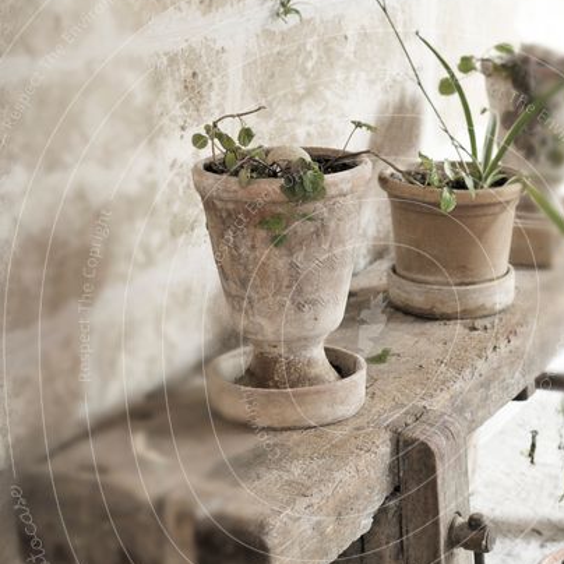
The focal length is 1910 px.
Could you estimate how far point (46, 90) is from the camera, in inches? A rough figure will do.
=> Approximately 105 in
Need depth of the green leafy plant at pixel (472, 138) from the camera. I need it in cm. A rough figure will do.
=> Approximately 323 cm
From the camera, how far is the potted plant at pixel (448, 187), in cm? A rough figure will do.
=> Approximately 321 cm
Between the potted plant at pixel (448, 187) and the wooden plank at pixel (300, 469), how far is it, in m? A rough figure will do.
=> Approximately 0.62 m
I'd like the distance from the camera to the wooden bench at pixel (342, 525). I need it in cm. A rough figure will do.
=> Approximately 286 cm
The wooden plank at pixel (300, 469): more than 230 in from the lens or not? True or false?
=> False
